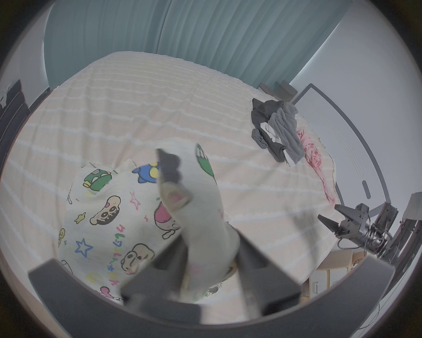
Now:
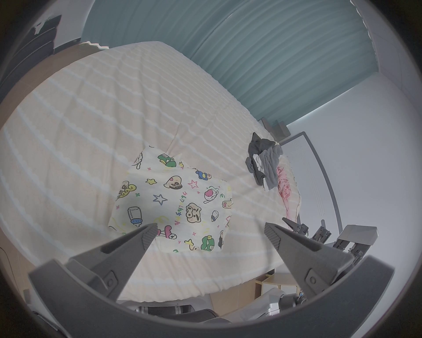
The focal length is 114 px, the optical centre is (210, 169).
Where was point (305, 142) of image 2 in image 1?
[316, 94]
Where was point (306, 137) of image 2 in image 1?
[316, 89]
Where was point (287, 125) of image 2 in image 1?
[290, 83]
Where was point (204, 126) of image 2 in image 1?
[175, 109]
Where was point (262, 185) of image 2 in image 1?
[284, 160]
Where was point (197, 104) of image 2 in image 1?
[163, 88]
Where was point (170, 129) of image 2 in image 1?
[121, 131]
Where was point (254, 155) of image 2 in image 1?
[262, 124]
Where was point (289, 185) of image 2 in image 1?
[317, 150]
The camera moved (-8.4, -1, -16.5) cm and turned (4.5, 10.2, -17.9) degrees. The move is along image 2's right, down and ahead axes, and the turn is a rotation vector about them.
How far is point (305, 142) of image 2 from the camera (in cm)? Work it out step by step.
Match in image 1: (316, 94)
Lens distortion: too large to triangulate
Depth by eye: about 124.9 cm
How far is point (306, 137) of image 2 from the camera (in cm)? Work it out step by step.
Match in image 1: (316, 89)
Lens distortion: too large to triangulate
Depth by eye: about 124.6 cm
